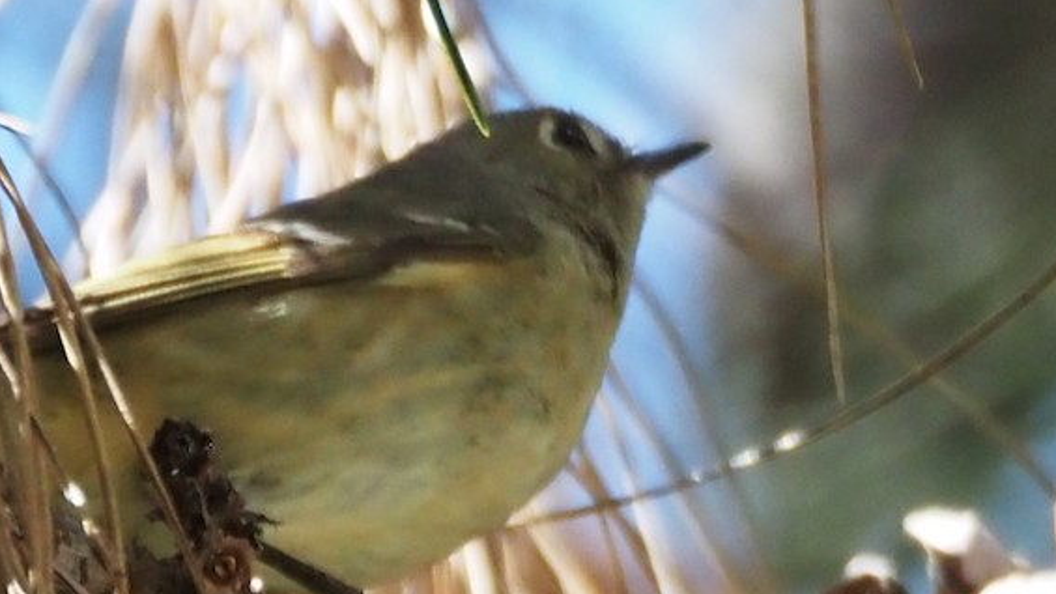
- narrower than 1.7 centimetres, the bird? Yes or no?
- No.
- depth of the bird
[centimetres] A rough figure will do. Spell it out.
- Thirty-nine centimetres.
